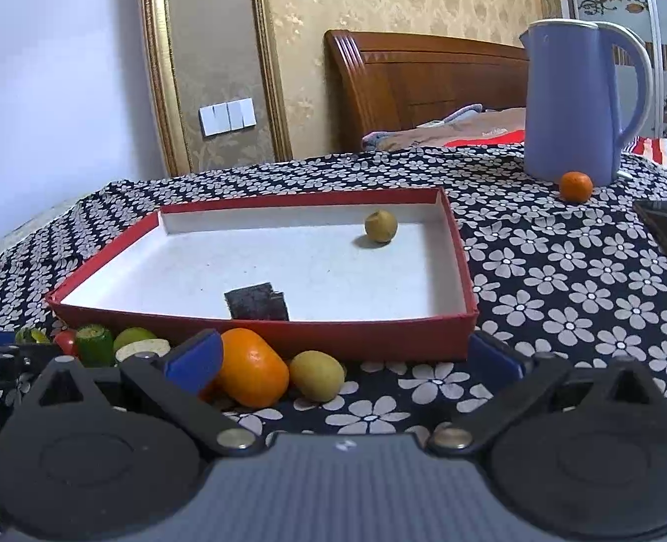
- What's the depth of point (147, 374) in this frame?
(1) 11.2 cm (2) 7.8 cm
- 2
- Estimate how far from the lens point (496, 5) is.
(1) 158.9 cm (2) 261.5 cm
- 1
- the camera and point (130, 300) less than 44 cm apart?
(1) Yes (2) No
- 1
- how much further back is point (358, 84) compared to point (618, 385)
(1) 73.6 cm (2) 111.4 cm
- 2
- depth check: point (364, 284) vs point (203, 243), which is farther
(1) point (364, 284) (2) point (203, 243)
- 2
